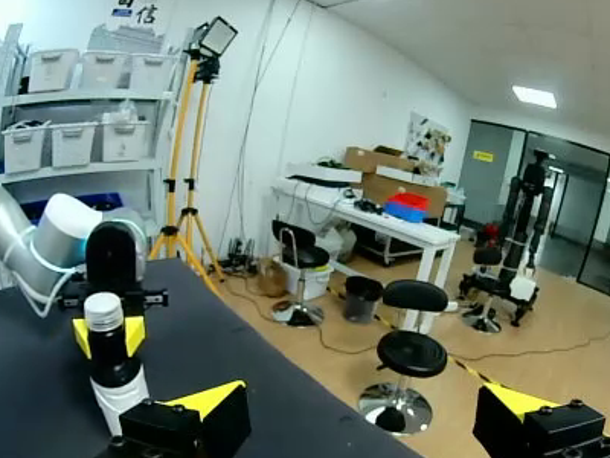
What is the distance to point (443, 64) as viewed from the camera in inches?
143.77

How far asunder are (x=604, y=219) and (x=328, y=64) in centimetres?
483.7

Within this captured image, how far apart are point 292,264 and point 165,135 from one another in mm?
1211

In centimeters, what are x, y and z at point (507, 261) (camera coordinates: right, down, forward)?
(188.9, 26.3, 259.1)

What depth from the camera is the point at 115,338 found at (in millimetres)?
255

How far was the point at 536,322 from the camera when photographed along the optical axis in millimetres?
2390

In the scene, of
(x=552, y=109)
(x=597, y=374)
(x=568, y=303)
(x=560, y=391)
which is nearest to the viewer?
(x=560, y=391)

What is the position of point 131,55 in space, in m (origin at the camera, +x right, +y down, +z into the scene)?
(-1.074, -1.054, 1.518)

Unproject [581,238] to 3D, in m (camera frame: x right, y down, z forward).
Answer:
(4.530, -0.022, 3.890)

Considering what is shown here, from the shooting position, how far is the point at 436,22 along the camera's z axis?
8.177 feet

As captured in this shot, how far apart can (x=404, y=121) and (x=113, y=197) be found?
11.796 feet

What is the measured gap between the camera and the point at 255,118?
8.860 feet

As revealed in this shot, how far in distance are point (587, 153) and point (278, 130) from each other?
195.19 inches

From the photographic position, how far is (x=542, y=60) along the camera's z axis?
2.34 metres

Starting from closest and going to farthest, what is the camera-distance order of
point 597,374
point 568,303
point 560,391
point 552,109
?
point 560,391 → point 597,374 → point 568,303 → point 552,109

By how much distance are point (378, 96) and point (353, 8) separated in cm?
122.9

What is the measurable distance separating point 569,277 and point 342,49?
4.99 meters

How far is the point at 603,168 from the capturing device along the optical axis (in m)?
3.54

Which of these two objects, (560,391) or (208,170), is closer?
(560,391)

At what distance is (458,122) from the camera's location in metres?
5.04

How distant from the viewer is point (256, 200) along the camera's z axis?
2953mm

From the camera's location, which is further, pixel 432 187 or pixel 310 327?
pixel 432 187
